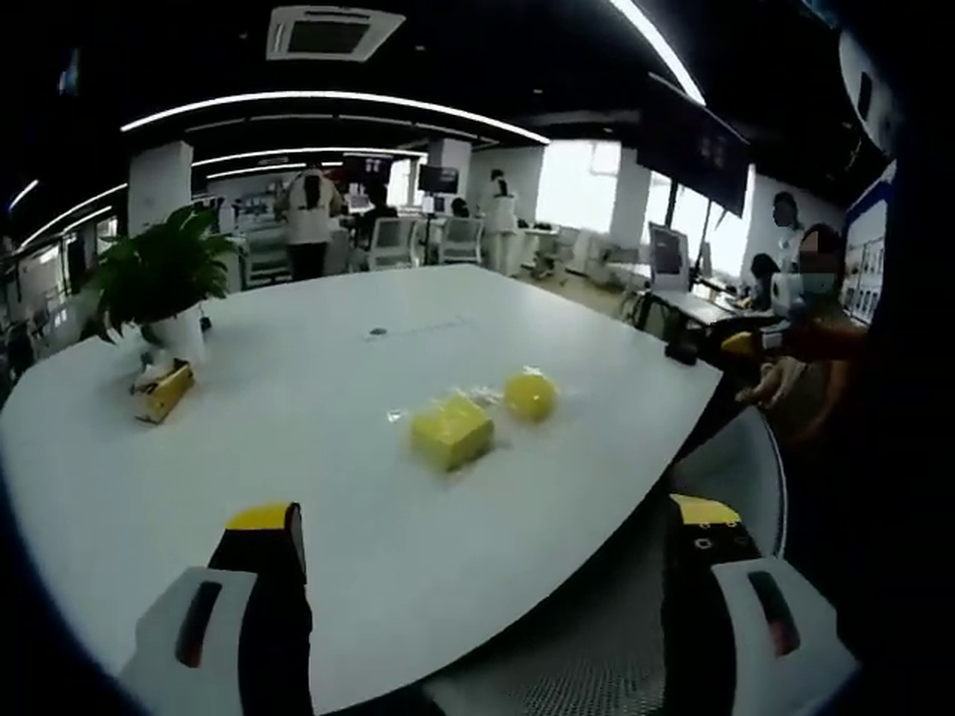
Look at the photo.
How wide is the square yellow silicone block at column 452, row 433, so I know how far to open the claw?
0.100m.

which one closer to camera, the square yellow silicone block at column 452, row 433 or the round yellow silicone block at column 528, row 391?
The square yellow silicone block.

